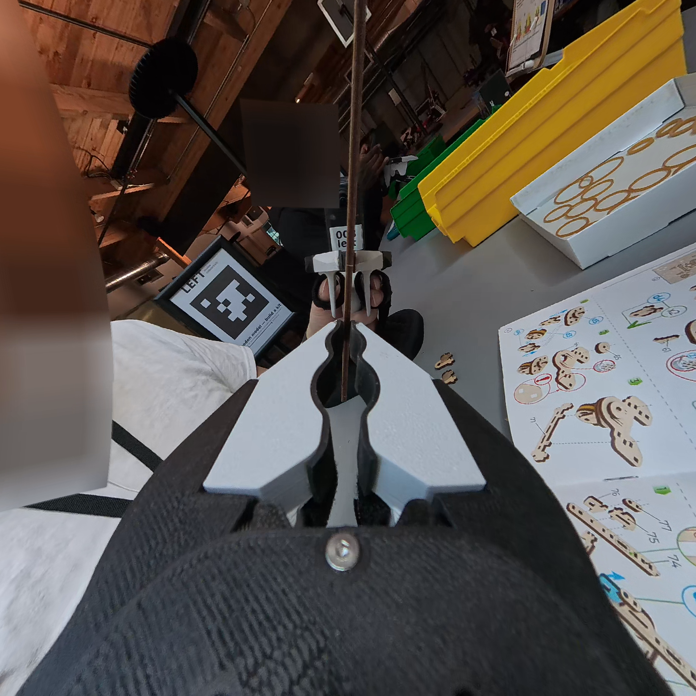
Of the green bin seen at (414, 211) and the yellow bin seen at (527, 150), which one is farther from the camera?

The green bin.

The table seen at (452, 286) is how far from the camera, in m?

0.403 m.

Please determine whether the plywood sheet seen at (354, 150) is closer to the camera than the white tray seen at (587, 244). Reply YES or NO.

YES.

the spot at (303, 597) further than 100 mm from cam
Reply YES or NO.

NO.

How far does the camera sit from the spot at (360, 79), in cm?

10.8 cm.

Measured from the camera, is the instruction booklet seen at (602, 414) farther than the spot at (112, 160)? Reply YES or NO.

NO.

